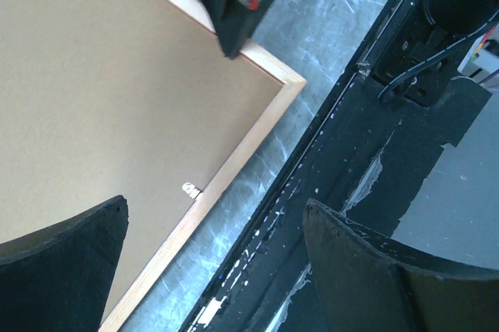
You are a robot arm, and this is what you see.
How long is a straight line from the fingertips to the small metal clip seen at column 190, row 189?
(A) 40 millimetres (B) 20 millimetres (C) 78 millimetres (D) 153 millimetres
D
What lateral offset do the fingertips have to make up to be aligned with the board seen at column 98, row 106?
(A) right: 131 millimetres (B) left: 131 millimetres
B
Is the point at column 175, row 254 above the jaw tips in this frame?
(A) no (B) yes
A
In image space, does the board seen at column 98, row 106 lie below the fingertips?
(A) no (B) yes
A
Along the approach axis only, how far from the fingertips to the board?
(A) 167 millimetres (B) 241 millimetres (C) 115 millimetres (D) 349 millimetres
A
